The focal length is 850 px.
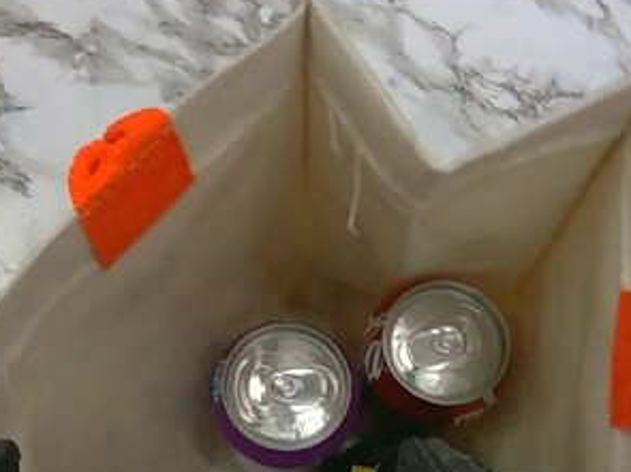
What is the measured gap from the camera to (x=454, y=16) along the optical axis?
56.0cm

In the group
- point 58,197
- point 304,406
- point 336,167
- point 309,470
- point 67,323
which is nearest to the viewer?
point 67,323

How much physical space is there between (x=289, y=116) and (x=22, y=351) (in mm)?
112

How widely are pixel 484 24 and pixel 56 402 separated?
39.0 cm

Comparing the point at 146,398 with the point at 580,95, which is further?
the point at 580,95

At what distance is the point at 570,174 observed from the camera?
0.908 feet

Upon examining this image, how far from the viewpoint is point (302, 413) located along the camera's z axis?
342 mm

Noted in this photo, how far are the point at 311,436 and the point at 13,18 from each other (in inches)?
13.65

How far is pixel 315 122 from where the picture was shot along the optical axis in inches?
10.93

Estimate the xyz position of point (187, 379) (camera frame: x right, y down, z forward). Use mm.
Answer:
(-59, 66, 383)

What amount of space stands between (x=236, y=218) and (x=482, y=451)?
160mm

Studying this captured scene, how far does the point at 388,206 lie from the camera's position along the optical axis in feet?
0.899

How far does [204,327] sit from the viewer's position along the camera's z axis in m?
0.377

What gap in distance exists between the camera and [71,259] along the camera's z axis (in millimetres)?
238

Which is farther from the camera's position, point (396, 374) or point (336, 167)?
point (396, 374)

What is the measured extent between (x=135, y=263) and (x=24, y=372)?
0.049m

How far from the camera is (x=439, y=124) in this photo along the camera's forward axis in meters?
0.530

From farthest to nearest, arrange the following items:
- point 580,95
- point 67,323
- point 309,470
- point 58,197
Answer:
point 580,95 → point 58,197 → point 309,470 → point 67,323

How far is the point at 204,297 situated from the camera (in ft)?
1.192

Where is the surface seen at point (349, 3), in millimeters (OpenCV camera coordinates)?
(20, -145, 557)

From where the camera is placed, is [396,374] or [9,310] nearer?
[9,310]

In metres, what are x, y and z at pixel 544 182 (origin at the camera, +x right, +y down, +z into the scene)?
(0.072, -0.016, 0.276)

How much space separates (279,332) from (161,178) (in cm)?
12.8
